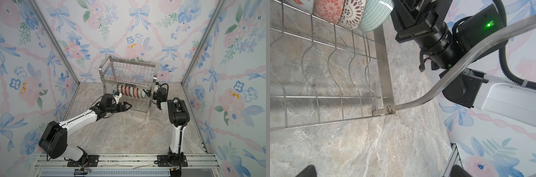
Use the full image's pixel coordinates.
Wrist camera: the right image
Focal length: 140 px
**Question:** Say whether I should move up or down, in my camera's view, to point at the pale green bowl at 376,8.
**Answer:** Up

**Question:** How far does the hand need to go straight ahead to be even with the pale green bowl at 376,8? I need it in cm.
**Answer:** 19.1 cm

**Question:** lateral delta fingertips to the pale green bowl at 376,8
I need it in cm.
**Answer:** Left: 1.0 cm

